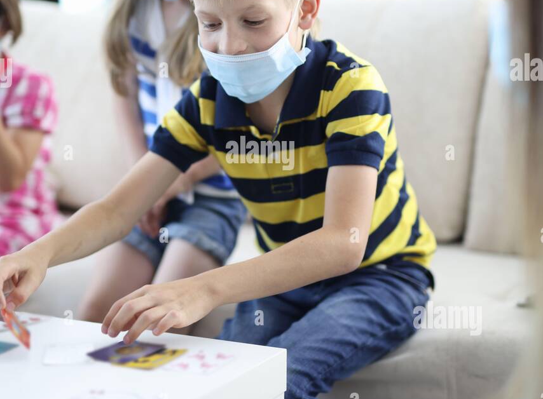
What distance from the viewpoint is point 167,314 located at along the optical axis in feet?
2.88

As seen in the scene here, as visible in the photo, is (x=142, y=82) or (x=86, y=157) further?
(x=86, y=157)

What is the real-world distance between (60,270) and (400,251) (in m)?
0.69

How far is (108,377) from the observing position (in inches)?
31.7

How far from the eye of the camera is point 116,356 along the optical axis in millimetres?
865

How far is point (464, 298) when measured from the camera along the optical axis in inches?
54.6

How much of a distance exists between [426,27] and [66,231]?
983 mm

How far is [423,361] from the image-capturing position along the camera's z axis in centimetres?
125

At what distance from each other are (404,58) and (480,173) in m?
0.30

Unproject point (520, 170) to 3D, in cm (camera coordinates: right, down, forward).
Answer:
(18, -2, 57)

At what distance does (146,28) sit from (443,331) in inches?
31.9

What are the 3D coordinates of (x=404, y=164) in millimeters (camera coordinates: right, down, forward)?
(284, -76, 1722)

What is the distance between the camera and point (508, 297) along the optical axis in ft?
4.66

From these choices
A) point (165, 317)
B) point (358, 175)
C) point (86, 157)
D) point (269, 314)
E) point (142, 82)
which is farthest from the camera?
point (86, 157)

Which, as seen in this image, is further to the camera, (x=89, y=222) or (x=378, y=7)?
(x=378, y=7)

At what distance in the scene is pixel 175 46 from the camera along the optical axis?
1.49 meters

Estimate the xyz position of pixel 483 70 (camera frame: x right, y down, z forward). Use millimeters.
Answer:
(451, -274, 1707)

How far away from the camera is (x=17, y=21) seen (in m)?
1.72

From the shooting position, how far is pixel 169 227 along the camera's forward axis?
1.51m

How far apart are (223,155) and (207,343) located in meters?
0.40

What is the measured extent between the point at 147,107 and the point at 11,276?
0.71 meters

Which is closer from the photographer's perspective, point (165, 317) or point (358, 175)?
point (165, 317)

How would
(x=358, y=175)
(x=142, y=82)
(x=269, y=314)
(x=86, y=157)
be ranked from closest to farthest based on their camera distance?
(x=358, y=175) → (x=269, y=314) → (x=142, y=82) → (x=86, y=157)
